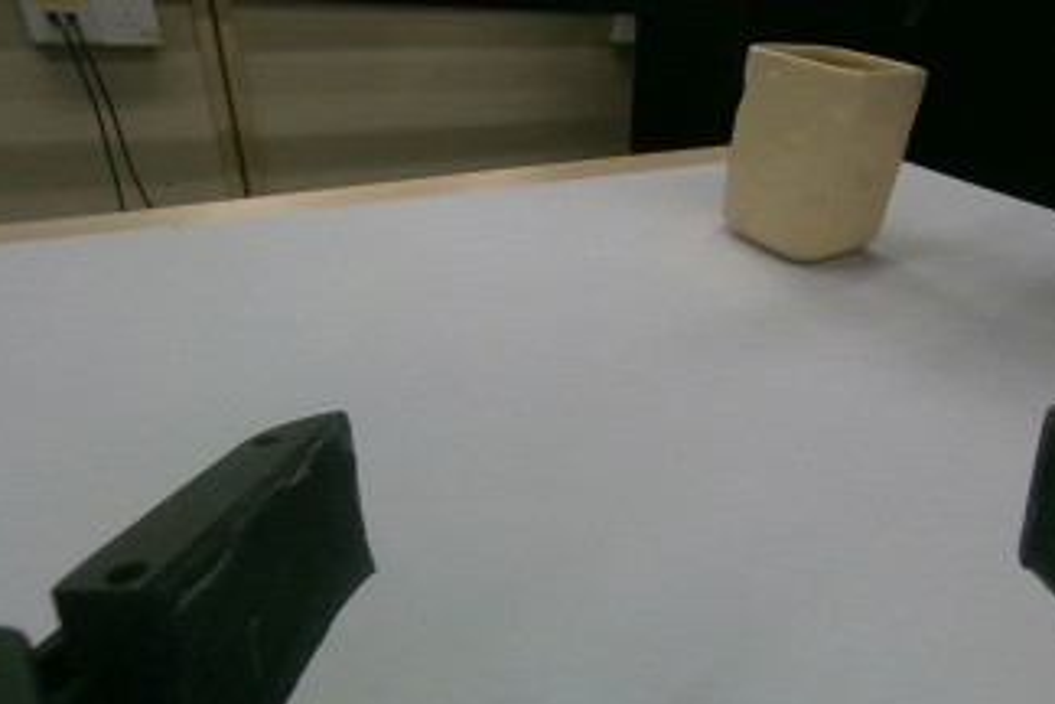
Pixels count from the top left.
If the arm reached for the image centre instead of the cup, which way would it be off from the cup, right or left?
left

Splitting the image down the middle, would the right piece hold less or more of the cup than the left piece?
more

